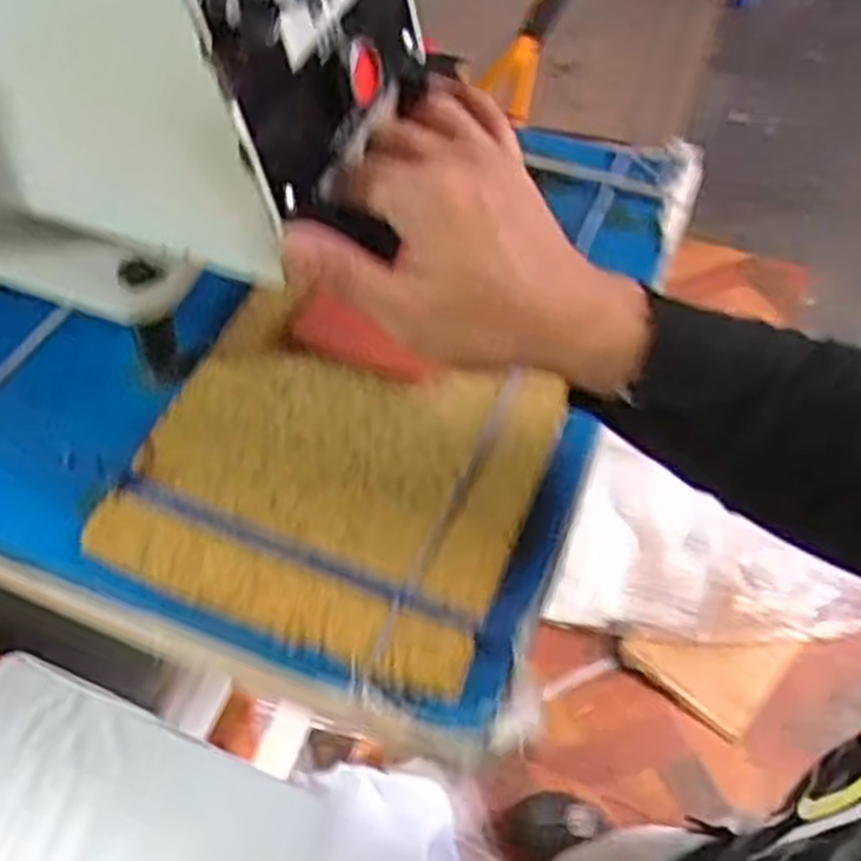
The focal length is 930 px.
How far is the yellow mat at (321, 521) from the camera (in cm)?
43.7
